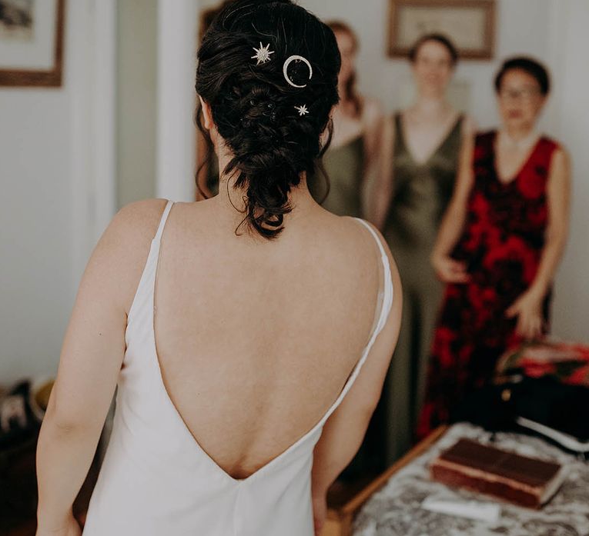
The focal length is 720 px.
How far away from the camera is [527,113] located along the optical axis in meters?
2.93

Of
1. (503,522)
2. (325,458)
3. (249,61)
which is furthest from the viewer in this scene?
(503,522)

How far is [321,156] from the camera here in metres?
1.02

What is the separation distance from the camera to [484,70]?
332 cm

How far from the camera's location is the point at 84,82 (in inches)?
127

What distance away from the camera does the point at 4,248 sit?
9.71 ft

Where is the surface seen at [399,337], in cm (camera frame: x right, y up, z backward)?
(45, -30, -311)

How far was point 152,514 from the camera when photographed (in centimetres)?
104

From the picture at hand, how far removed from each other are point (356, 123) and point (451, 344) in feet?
3.35

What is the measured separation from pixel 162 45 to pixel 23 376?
1.59m

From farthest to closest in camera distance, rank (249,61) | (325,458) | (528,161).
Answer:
(528,161), (325,458), (249,61)

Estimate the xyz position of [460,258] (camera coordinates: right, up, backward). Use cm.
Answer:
(71, 4, -306)

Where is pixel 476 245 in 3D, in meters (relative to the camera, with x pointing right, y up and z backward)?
(0.76, 0.09, -3.02)

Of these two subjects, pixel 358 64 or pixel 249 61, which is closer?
pixel 249 61

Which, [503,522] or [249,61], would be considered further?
[503,522]

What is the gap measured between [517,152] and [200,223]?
2.31 m

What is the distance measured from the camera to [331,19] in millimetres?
3449

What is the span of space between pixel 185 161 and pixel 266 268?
1.48 meters

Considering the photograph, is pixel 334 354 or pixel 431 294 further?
pixel 431 294

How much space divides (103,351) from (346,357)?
35 cm

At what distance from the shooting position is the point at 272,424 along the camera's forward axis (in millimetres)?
1060

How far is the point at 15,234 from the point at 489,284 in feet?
6.49

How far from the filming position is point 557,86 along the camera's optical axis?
3.23 m
